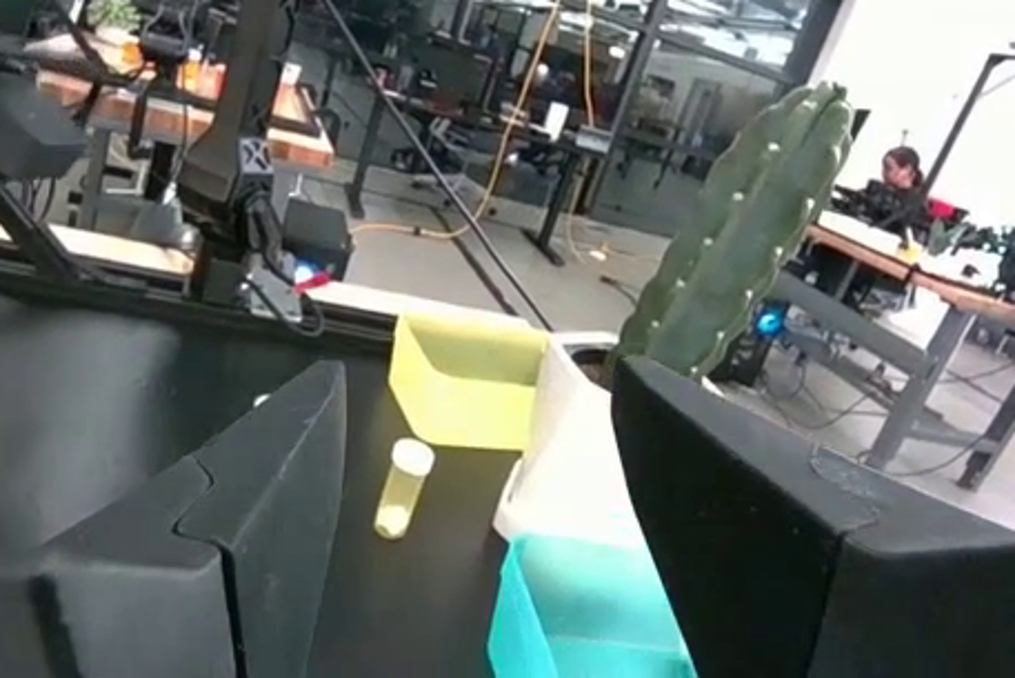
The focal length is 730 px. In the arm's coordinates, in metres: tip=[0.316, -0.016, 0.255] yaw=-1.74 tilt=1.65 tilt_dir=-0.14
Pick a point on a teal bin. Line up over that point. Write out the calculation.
Teal bin: at (580, 625)
Where the gripper would land: below the image
Error right in the image ≈ 0.158 m
Error up in the image ≈ 0.256 m
Image right, in the arm's axes = (cos(yaw), sin(yaw)) = (cos(-1.74), sin(-1.74)) = (-0.168, -0.986)
Image up, in the arm's axes = (-sin(yaw), cos(yaw)) = (0.986, -0.168)
Move = error right × image right + error up × image up = 0.158 × (-0.168, -0.986) + 0.256 × (0.986, -0.168) = (0.226, -0.199) m
New position = tip + move = (0.316, -0.016) + (0.226, -0.199) = (0.542, -0.215) m
Length of the move = √(0.226² + (-0.199)²) = 0.301 m
Already lined up (within 0.02 m)? 0.301 ≥ 0.02, so no
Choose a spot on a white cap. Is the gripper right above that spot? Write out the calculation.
White cap: at (414, 456)
Where the gripper would land: below the image
Error right in the image ≈ 0.037 m
Error up in the image ≈ 0.310 m
Image right, in the arm's axes = (cos(yaw), sin(yaw)) = (cos(-1.74), sin(-1.74)) = (-0.168, -0.986)
Image up, in the arm's axes = (-sin(yaw), cos(yaw)) = (0.986, -0.168)
Move = error right × image right + error up × image up = 0.037 × (-0.168, -0.986) + 0.310 × (0.986, -0.168) = (0.299, -0.089) m
New position = tip + move = (0.316, -0.016) + (0.299, -0.089) = (0.615, -0.105) m
Length of the move = √(0.299² + (-0.089)²) = 0.312 m
Lined up (within 0.02 m)? 0.312 ≥ 0.02, so no
